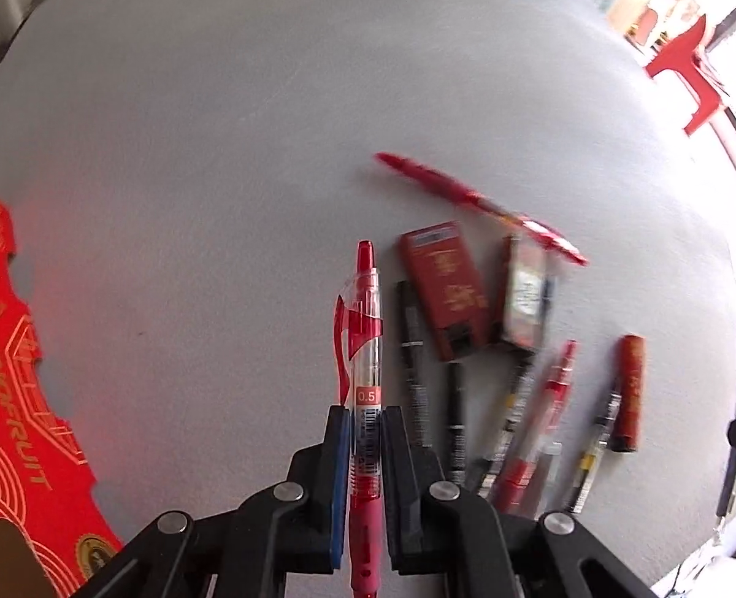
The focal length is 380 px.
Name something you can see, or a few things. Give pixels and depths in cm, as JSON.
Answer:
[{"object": "black markers", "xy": [410, 352], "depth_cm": 13.5}, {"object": "red pen", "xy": [362, 396], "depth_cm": 11.3}, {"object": "grey table", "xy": [226, 138], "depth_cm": 16.0}]

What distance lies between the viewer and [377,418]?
11.0 centimetres

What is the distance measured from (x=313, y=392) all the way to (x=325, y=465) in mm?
45

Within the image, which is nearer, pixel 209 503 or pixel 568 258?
pixel 209 503

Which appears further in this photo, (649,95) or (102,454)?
(649,95)

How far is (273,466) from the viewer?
11.9 cm

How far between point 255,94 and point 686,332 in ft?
0.865

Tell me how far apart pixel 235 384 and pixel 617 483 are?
6.51 inches

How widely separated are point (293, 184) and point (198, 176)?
0.045 metres

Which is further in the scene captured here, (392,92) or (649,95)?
(649,95)

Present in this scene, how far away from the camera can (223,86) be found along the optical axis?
17.2 centimetres

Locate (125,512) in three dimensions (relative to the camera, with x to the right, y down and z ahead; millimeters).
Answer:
(-94, 80, 106)

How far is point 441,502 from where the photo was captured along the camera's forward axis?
7.0 centimetres

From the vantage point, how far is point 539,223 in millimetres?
158

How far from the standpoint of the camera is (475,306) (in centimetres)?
14.2

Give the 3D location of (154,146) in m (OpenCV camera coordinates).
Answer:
(-0.106, -0.078, 0.157)

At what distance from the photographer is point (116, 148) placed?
0.156m

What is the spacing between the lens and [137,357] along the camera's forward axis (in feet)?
0.413
